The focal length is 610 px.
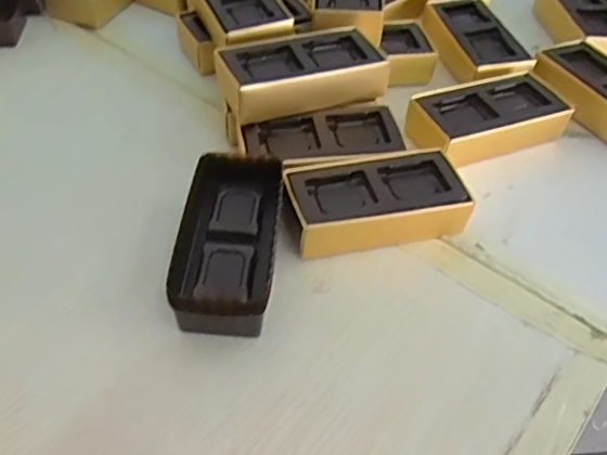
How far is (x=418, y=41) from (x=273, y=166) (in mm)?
215

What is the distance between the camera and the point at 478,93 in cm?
47.8

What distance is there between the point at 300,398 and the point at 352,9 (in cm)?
31.9

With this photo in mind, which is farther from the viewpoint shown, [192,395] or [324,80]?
[324,80]

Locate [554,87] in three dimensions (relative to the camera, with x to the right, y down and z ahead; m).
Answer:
(0.203, -0.114, 0.492)

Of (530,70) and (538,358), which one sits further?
(530,70)

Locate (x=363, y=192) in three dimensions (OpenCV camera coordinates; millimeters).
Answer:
(39, -23, 399)

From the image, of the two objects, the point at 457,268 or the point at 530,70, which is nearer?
the point at 457,268

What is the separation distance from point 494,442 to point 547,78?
0.312 meters

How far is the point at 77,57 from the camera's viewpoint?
1.787ft

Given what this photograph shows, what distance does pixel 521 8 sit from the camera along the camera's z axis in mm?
690

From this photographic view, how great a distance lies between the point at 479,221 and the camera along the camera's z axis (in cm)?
41.9

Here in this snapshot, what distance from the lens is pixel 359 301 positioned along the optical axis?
0.374 metres

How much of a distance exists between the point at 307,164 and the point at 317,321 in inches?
4.25

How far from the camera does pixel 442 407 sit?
12.96 inches

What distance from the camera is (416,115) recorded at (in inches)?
18.31

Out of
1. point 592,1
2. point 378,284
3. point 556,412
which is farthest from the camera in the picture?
point 592,1

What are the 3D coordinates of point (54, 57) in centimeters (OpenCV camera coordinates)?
(-22.2, -15.1, 54.2)

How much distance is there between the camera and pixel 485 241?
0.410m

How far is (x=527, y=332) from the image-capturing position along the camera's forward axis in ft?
1.193

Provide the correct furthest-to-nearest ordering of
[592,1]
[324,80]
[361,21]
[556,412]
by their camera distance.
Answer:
[592,1]
[361,21]
[324,80]
[556,412]

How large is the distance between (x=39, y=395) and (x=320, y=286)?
17.1 cm
